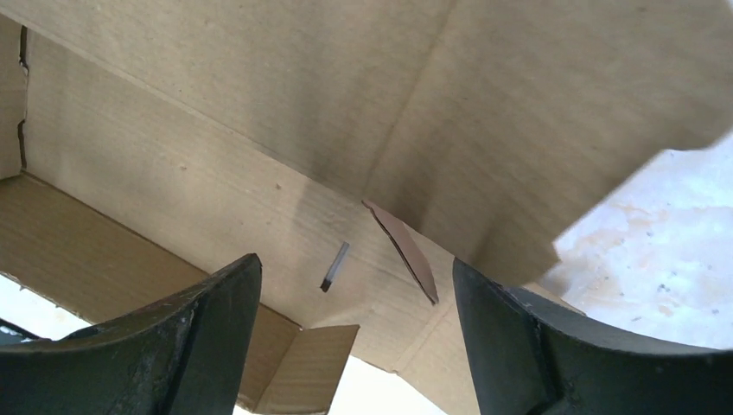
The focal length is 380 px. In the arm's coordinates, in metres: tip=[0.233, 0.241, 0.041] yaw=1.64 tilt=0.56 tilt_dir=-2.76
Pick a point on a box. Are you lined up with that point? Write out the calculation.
Box: pixel (207, 166)
Going straight down, the gripper lands at: (369, 233)
Error right in the picture ≈ -0.079 m
Error up in the picture ≈ 0.029 m
Picture right, in the arm's axes = (cos(yaw), sin(yaw)) = (cos(1.64), sin(1.64)) = (-0.069, 0.998)
Picture up, in the arm's axes = (-sin(yaw), cos(yaw)) = (-0.998, -0.069)
Move = error right × picture right + error up × picture up = -0.079 × (-0.069, 0.998) + 0.029 × (-0.998, -0.069) = (-0.023, -0.081) m
New position = tip + move = (0.233, 0.241) + (-0.023, -0.081) = (0.210, 0.160) m
Length of the move = √((-0.023)² + (-0.081)²) = 0.084 m
Lined up (within 0.02 m)? 0.084 ≥ 0.02, so no
